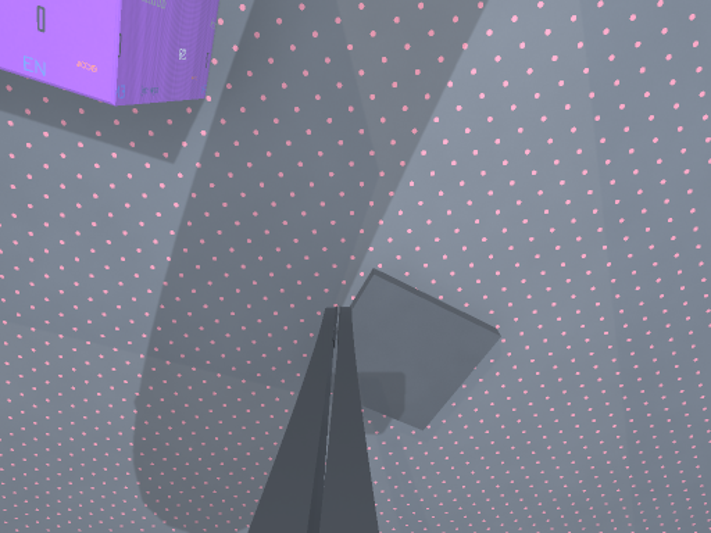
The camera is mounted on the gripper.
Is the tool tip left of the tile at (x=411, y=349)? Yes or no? yes
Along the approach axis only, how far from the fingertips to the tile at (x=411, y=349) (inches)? Approx. 1.1 in.
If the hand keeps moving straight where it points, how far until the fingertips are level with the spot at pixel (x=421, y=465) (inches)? Roughly 1.4 in.
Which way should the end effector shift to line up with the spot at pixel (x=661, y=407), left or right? Confirmed: right.
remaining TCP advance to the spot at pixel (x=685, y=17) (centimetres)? That'd be 3.3 cm.
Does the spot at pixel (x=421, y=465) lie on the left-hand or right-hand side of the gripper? Right.
